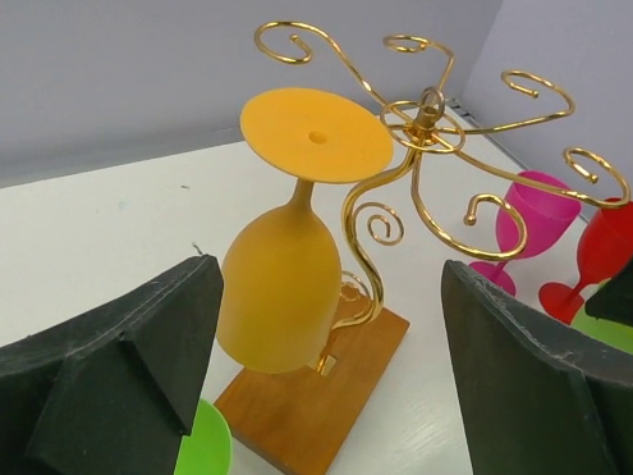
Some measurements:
Compared with the fingertips, the green bowl at (x=205, y=455) sits off to the side by 85 millimeters to the left.
